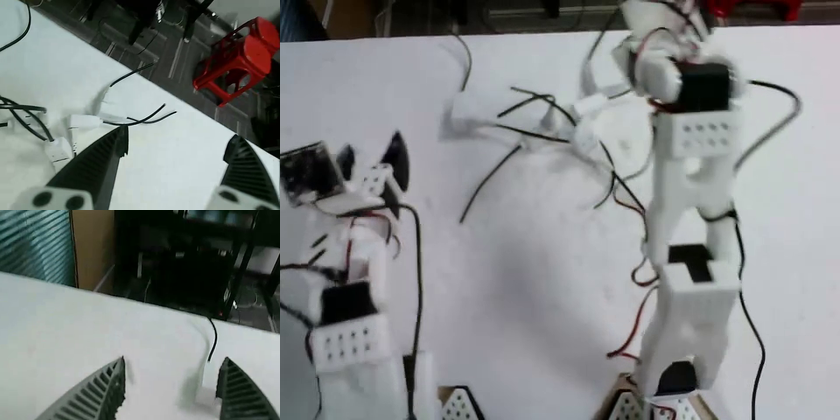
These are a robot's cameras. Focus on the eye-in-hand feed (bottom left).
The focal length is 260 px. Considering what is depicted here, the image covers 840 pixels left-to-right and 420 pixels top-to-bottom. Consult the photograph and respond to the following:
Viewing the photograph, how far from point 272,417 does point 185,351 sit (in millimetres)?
297

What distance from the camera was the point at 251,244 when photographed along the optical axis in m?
1.233

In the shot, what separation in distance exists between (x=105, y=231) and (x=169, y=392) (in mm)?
1088

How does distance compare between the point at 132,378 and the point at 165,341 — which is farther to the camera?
the point at 165,341

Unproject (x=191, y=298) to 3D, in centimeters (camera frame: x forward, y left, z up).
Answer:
(157.4, -30.8, 9.6)

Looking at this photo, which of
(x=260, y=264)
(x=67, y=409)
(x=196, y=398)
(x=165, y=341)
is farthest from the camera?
(x=260, y=264)

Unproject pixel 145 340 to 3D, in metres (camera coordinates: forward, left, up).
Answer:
(0.391, -0.008, -0.039)

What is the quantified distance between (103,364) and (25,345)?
0.363ft

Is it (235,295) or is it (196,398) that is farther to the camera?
(235,295)

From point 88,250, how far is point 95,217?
0.142 meters

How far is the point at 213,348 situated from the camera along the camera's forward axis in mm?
385

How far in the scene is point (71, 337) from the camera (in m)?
0.381

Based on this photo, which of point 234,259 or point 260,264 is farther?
point 260,264

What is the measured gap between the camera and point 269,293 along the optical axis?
6.231 feet

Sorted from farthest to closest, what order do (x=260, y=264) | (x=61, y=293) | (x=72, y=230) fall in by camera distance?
(x=260, y=264), (x=72, y=230), (x=61, y=293)

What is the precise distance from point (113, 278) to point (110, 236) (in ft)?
0.927

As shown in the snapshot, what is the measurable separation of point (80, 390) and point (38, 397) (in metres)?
0.232

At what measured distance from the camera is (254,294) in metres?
1.866

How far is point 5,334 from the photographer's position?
1.226 feet

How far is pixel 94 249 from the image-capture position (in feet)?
3.925

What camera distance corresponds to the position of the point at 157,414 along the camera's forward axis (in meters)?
0.302

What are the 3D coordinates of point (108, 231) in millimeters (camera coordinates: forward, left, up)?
(1312, 157, 418)

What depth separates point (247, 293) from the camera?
73.68 inches
